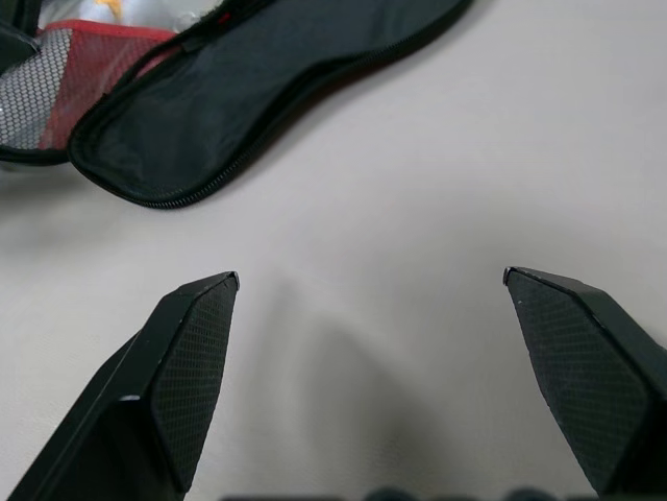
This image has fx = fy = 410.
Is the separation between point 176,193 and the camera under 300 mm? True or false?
True
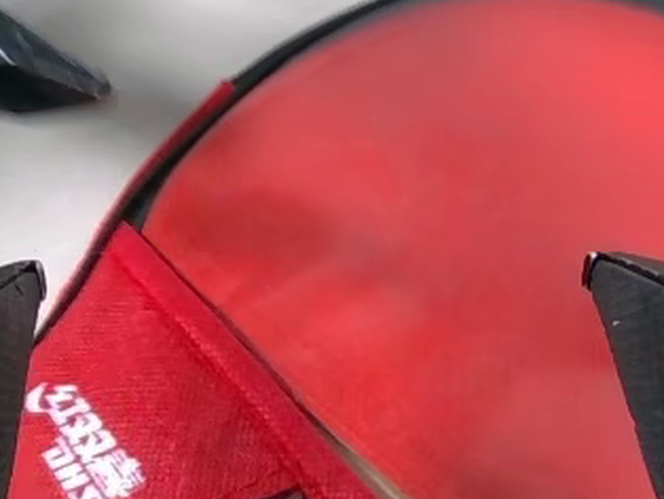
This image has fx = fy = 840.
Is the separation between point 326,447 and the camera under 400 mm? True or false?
True
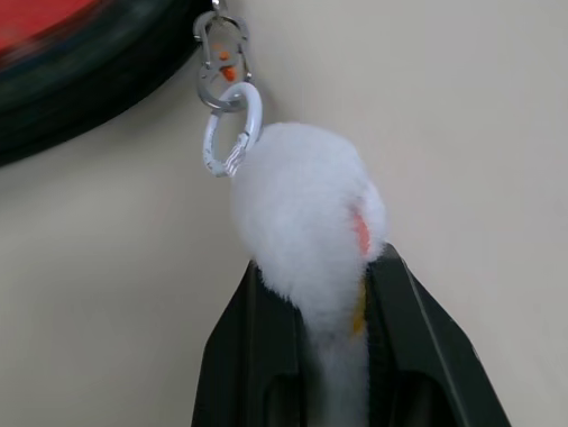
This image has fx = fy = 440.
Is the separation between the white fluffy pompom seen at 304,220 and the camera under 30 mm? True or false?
False
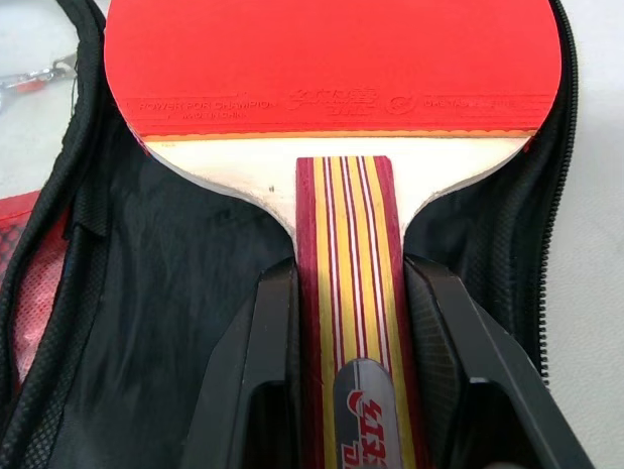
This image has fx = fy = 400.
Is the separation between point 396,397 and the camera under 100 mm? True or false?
True
